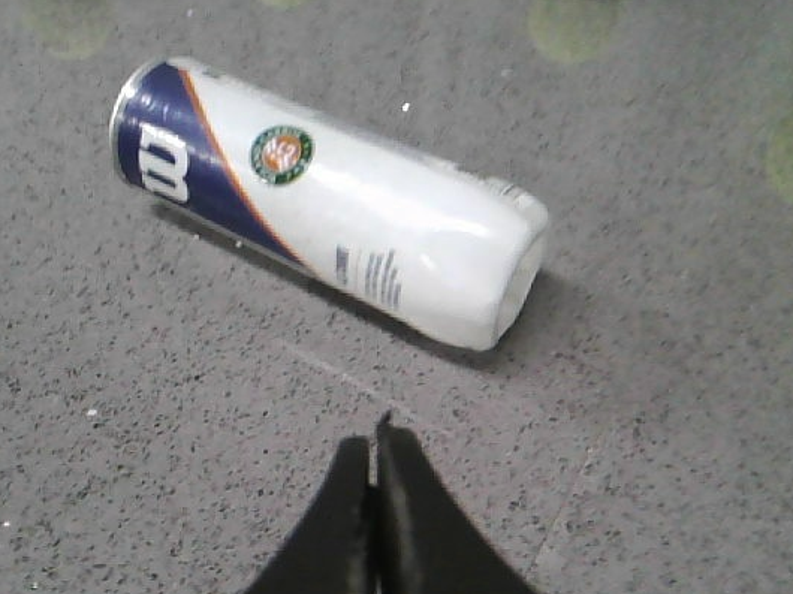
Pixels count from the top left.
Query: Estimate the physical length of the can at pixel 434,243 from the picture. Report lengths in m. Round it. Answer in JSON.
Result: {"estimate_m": 0.21}
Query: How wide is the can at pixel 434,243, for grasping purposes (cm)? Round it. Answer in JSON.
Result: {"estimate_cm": 7}
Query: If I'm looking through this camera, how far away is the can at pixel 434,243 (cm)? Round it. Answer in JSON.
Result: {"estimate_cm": 30}
